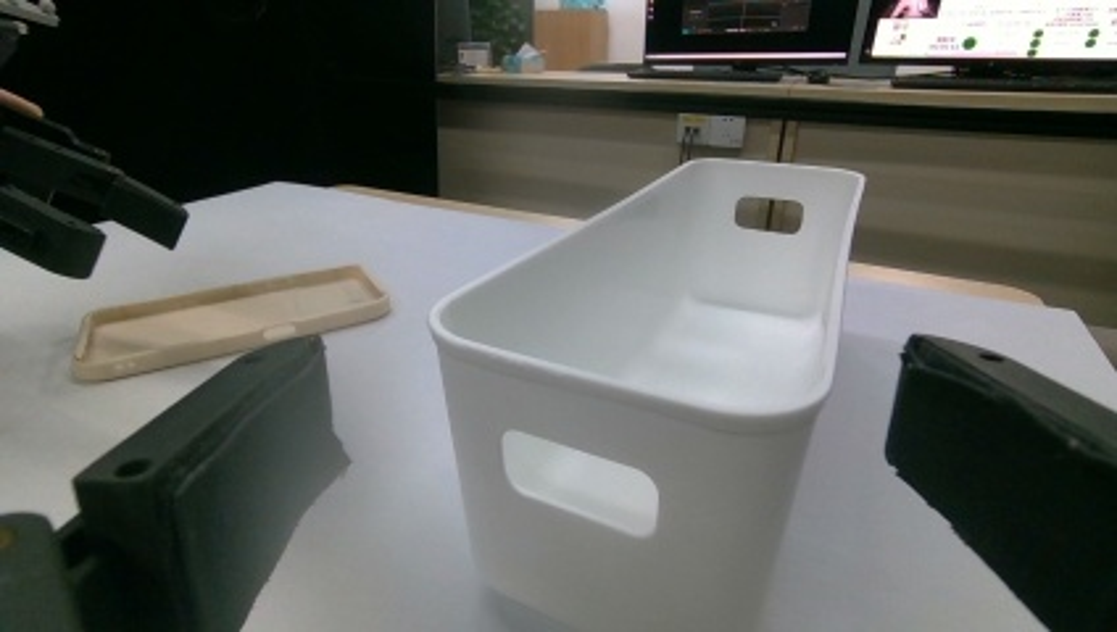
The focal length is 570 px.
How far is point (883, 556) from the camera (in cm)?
20.2
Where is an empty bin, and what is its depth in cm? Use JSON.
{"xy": [659, 343], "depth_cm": 32.9}
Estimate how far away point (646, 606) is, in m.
0.15
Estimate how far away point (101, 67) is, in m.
1.22
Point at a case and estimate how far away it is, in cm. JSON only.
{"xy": [225, 317], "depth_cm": 36.9}
